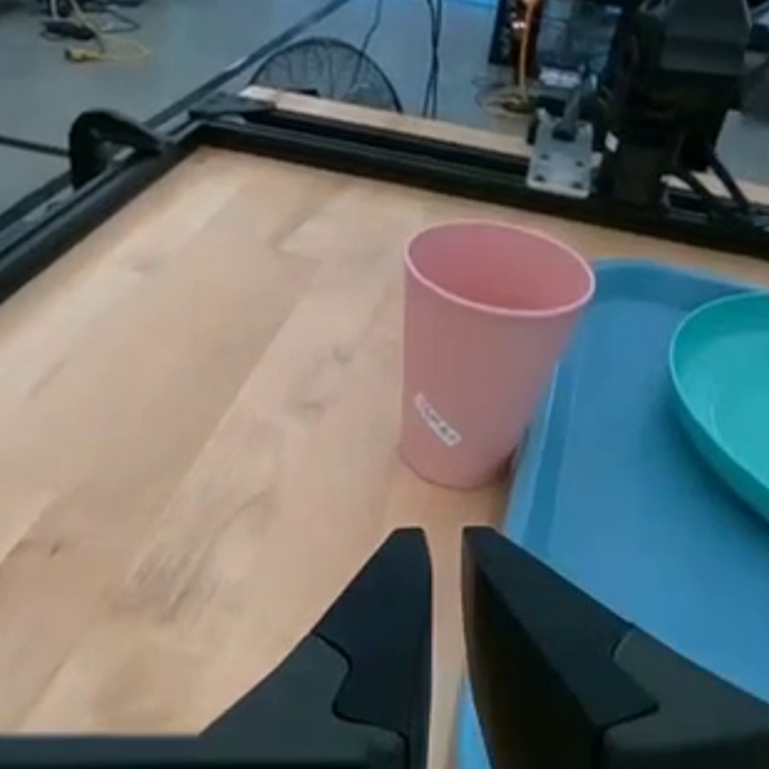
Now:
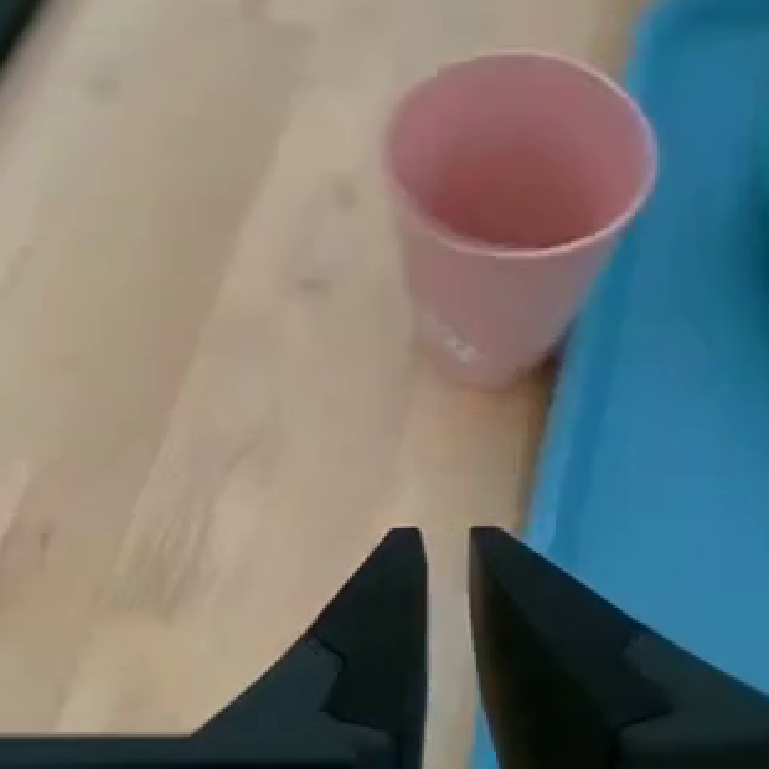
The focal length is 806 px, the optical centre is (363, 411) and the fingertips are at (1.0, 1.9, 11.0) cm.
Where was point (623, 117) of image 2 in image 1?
[571, 262]
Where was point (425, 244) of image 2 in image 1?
[432, 300]
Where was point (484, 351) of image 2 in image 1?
[462, 434]
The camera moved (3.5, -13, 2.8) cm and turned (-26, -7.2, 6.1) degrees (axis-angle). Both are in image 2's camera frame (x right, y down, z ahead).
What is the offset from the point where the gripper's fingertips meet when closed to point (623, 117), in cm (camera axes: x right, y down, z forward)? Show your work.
Same point in image 1: (571, 262)
Lens distortion: small
Corrected for the turn = (571, 262) rotated by (26, 7.2, -6.1) degrees = (704, -242)
Disparity in y = -242 − 117 = -359 px
Pixels from centre = -242 − 411 = -653 px
Depth = (focal length × move down − pixels from centre × move ahead) ÷ disparity = (806 × (-13) − (-653) × 2.8) ÷ (-359) = (-10478 − (-1828.4)) ÷ (-359) = -8649.6 ÷ (-359) = 24.1 cm
Right of the camera = (x − centre x) × depth ÷ focal length = (623 − 363) × 24.1 ÷ 806 = 7.8 cm
Down from the camera = (y − centre y) × depth ÷ focal length = (117 − 411) × 24.1 ÷ 806 = -8.8 cm
From the fingertips = (right, down, depth) − fingertips = (7.8, -8.8, 24.1) − (1.0, 1.9, 11.0) = (6.8, -10.7, 13.1) cm
Between the fingers? no
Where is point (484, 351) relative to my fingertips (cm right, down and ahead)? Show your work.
Same point in image 1: (462, 434)
Lens distortion: small
Corrected for the turn = (462, 434) rotated by (26, 7.2, -6.1) degrees = (565, 23)
Disparity in y = 23 − 351 = -328 px
Pixels from centre = 23 − 411 = -388 px
Depth = (focal length × move down − pixels from centre × move ahead) ÷ disparity = (806 × (-13) − (-388) × 2.8) ÷ (-328) = (-10478 − (-1086.4)) ÷ (-328) = -9391.6 ÷ (-328) = 28.6 cm
Right of the camera = (x − centre x) × depth ÷ focal length = (484 − 363) × 28.6 ÷ 806 = 4.3 cm
Down from the camera = (y − centre y) × depth ÷ focal length = (351 − 411) × 28.6 ÷ 806 = -2.1 cm
From the fingertips = (right, down, depth) − fingertips = (4.3, -2.1, 28.6) − (1.0, 1.9, 11.0) = (3.3, -4.0, 17.6) cm
Between the fingers? no
